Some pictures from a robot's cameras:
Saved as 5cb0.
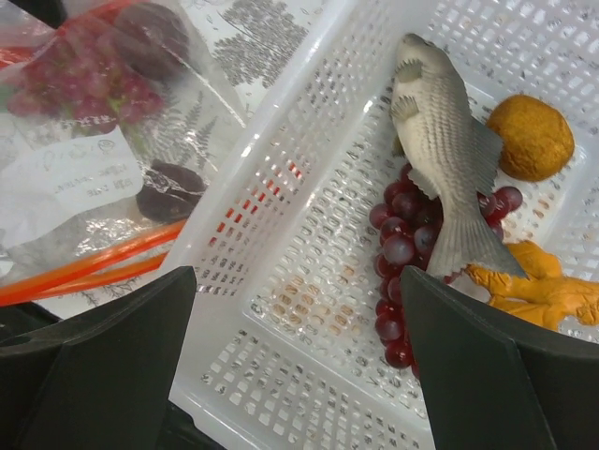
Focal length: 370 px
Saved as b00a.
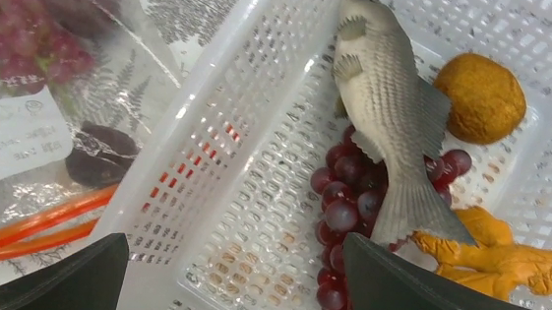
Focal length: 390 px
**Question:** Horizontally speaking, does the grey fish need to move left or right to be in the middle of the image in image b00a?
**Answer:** left

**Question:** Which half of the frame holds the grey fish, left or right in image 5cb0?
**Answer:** right

